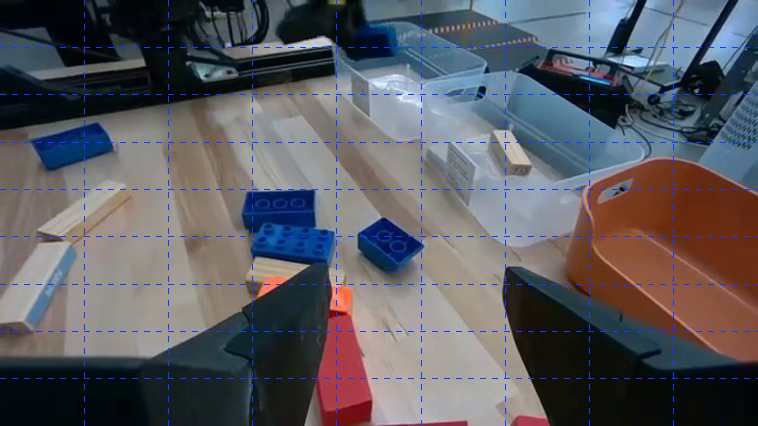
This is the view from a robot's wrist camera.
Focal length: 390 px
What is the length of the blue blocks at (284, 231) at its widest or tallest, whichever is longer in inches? Roughly 3 in.
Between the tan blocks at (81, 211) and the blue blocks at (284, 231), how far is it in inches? They're about 7 in apart.
